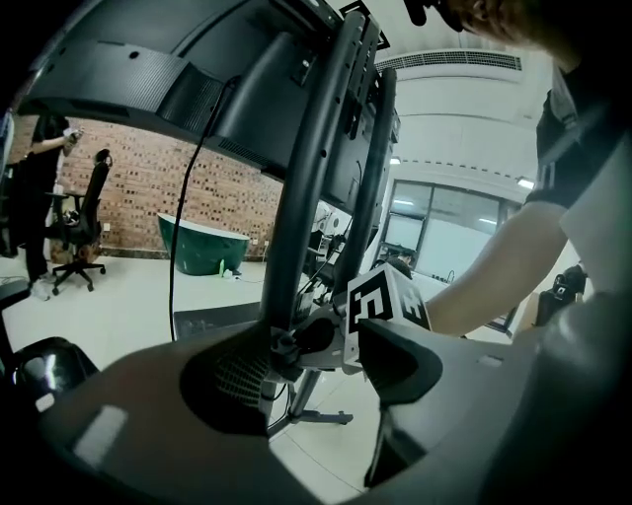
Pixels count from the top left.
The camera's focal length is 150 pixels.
Operator: Tell me how far into the scene the tub seen at x=202, y=247 sits, measured from the camera. Give it in cm.
Robot: roughly 158 centimetres
Operator: What's the distance to the spot at x=287, y=301 from the camera position? Give it in cm.
Robot: roughly 20 centimetres
Operator: Let me know the depth of the spot at x=256, y=261. Give it in cm.
Robot: roughly 287 centimetres
Operator: How far does the spot at x=213, y=145 lie from the point of view of this shot? Give it in cm.
Robot: roughly 18 centimetres
Operator: Find the real distance, not the image one, between the spot at x=192, y=201 and the tub seen at x=202, y=247. Give it in cm.
Robot: roughly 86 centimetres
Operator: The spot at x=262, y=117 vs the spot at x=192, y=201: is the first one farther from the camera? (yes/no)
Robot: no
Operator: Is the distance from the camera to the spot at x=190, y=287 greater than the distance to the spot at x=239, y=251? (yes/no)
Robot: no
